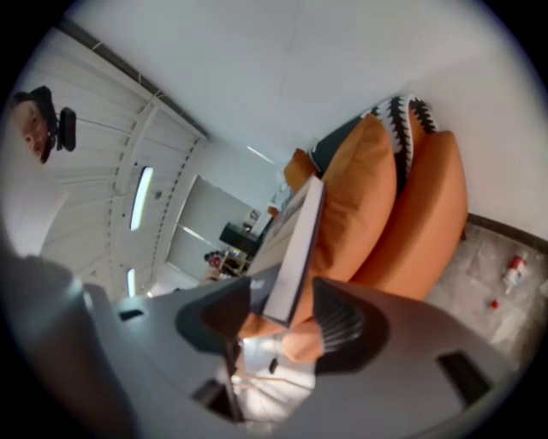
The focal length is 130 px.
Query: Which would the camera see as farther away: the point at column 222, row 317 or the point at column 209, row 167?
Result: The point at column 209, row 167
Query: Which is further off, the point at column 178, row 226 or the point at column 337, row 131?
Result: The point at column 178, row 226
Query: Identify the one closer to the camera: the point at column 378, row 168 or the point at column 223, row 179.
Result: The point at column 378, row 168
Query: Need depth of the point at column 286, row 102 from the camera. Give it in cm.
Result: 48.9 centimetres
